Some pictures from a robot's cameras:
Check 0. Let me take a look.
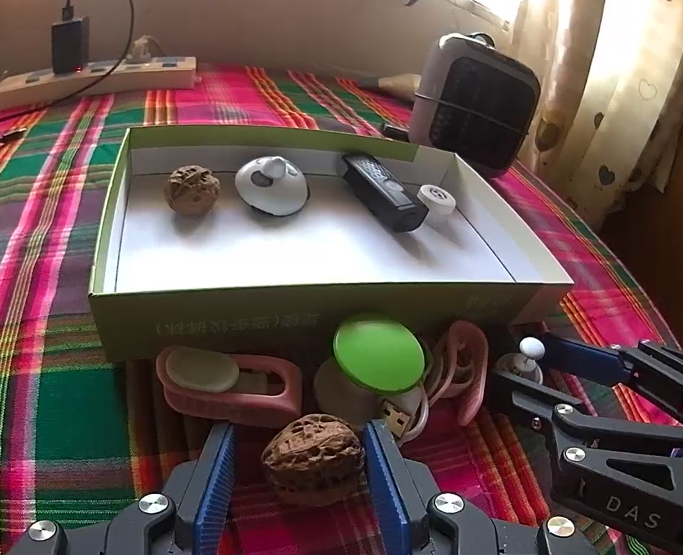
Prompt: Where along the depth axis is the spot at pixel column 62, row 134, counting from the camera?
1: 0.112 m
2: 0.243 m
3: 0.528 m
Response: 2

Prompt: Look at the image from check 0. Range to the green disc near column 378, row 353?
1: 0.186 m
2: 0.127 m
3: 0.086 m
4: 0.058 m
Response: 2

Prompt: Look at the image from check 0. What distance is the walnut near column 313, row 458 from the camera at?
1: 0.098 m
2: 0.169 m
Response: 1

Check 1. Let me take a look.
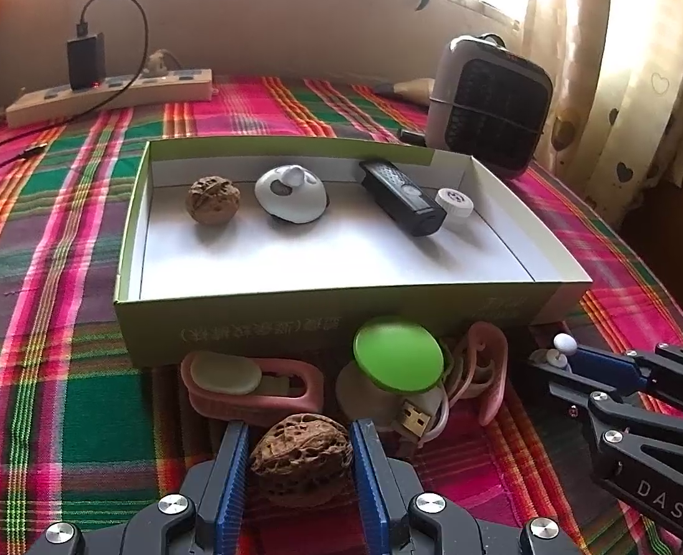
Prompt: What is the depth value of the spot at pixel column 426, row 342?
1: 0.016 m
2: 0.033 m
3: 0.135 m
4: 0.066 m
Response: 3

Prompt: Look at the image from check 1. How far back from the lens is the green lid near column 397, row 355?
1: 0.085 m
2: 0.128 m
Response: 2

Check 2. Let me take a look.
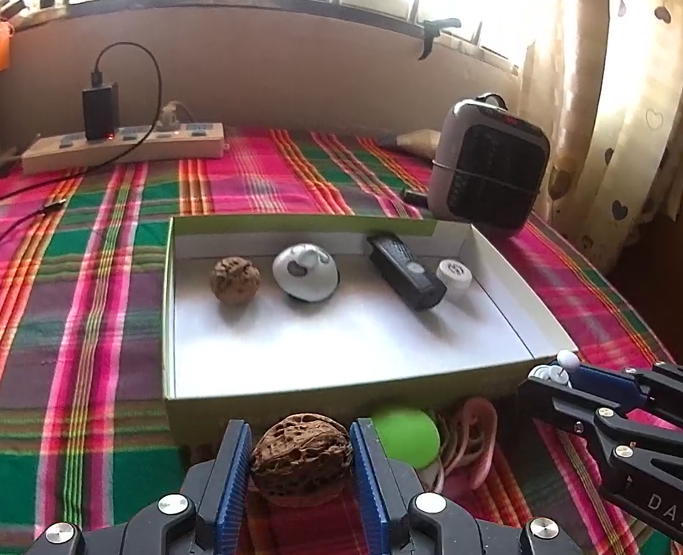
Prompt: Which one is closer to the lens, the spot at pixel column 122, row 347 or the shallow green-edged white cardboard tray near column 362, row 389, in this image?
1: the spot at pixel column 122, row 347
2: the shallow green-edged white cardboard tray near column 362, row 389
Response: 2

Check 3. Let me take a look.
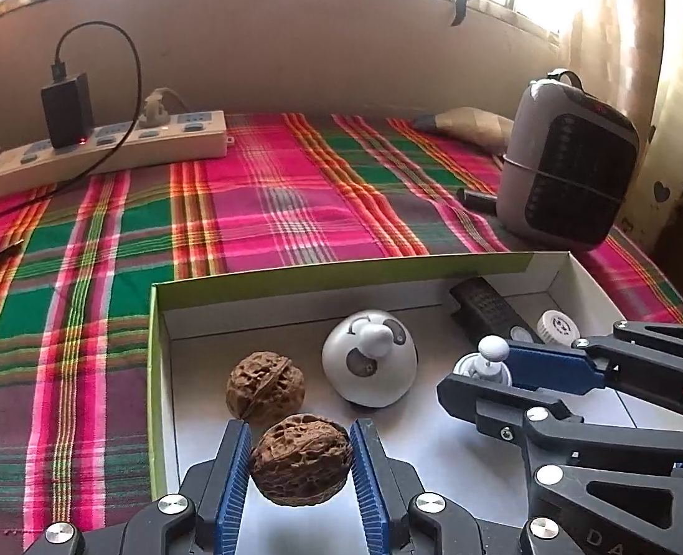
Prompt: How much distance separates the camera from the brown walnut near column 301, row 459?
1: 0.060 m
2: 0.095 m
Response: 2

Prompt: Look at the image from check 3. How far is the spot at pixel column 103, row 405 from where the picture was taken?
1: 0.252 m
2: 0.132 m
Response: 2

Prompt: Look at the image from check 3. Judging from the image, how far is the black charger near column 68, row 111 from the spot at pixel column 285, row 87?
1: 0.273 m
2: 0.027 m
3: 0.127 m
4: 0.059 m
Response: 1

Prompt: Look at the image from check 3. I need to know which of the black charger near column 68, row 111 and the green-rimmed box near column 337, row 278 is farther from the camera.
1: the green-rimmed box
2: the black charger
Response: 2

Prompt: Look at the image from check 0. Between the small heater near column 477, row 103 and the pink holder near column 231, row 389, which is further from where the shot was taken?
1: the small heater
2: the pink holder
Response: 1

